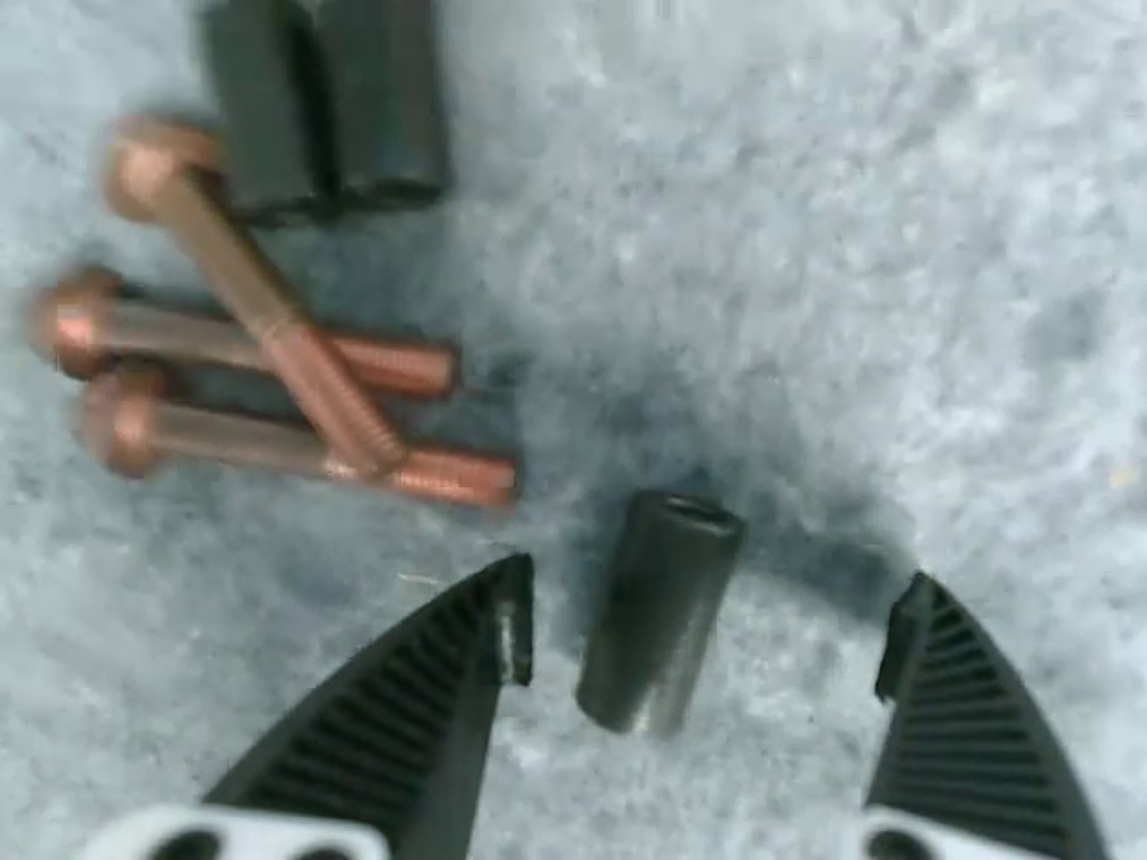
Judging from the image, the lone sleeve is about 0.04m long.
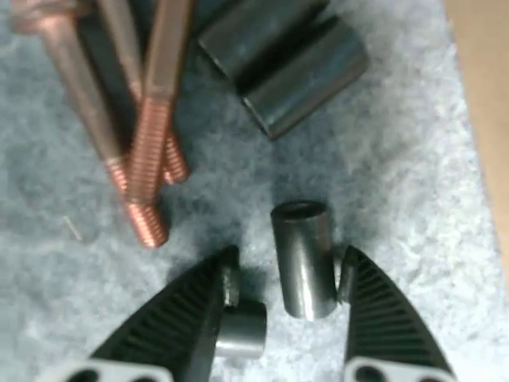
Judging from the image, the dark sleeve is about 0.04m long.
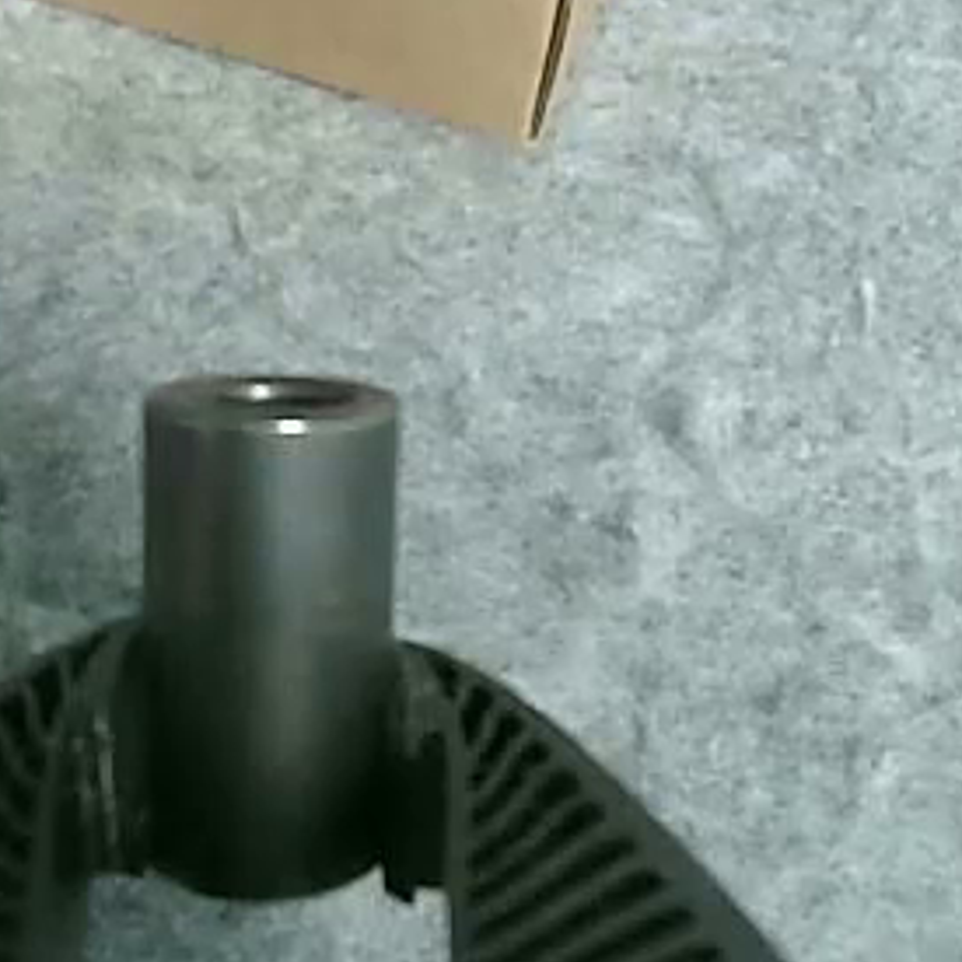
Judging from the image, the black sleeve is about 0.04m long.
